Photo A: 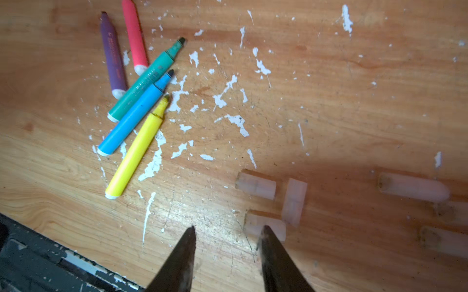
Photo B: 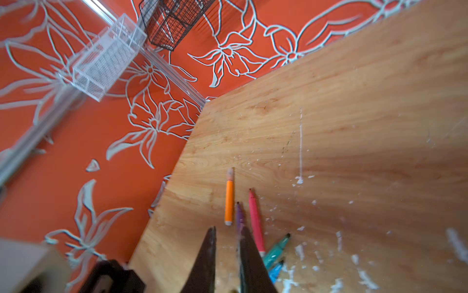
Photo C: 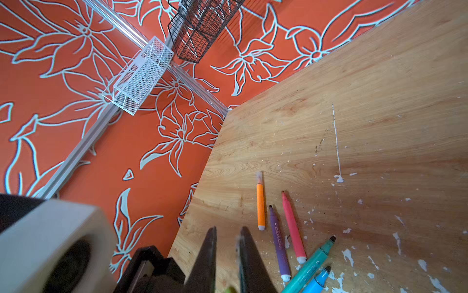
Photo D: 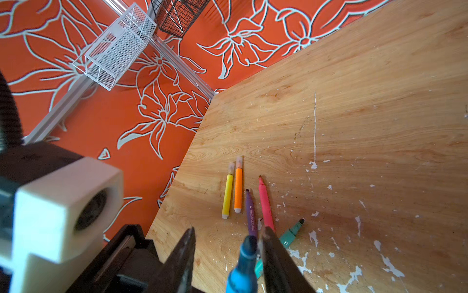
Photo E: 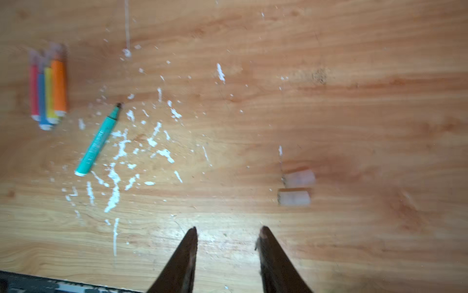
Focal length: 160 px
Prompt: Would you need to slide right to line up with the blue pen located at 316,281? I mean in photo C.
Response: Yes.

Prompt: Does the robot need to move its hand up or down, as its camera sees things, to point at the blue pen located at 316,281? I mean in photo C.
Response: Needs to go down.

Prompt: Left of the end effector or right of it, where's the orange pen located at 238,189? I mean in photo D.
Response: Right, as far as I can tell.

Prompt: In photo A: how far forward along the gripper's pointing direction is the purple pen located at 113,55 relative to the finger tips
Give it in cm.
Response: 16.8 centimeters ahead.

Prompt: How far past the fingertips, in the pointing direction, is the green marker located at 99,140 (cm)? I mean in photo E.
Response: Around 17.4 centimeters forward.

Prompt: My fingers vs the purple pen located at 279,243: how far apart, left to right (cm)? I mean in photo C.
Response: Around 9.5 centimeters right.

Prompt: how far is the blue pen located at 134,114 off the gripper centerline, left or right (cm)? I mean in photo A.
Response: 10.4 centimeters left, approximately.

